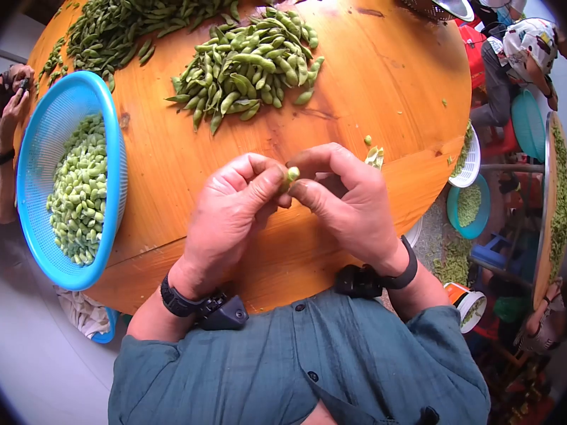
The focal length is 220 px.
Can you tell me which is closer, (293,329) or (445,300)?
(293,329)

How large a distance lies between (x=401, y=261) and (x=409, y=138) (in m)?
0.178

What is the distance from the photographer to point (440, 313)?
20.7cm

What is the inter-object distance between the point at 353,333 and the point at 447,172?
0.920 ft

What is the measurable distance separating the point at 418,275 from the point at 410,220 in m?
0.096

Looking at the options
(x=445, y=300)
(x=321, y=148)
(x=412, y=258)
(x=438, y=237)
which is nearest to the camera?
(x=321, y=148)

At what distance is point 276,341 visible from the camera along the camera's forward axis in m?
0.199

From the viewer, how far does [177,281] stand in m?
0.184

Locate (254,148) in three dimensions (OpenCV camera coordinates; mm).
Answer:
(-34, -77, 250)

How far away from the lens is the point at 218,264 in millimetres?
185

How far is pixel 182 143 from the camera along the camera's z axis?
0.243 meters

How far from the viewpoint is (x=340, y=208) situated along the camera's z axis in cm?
18.2

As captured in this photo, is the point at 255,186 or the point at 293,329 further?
the point at 293,329

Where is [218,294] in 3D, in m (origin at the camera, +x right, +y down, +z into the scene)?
(-0.072, 0.090, 0.219)

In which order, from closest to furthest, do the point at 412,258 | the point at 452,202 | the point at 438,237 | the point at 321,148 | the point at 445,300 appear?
the point at 321,148, the point at 412,258, the point at 445,300, the point at 452,202, the point at 438,237

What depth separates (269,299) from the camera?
282mm

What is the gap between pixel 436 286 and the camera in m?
0.229

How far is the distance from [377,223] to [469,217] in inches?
60.05

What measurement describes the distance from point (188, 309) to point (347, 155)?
0.686ft

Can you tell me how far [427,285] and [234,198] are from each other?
0.246 metres

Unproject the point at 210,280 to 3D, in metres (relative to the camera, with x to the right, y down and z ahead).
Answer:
(-0.070, 0.066, 0.196)

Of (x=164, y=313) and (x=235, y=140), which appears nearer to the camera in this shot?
(x=164, y=313)

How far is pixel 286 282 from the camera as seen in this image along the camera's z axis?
0.912ft
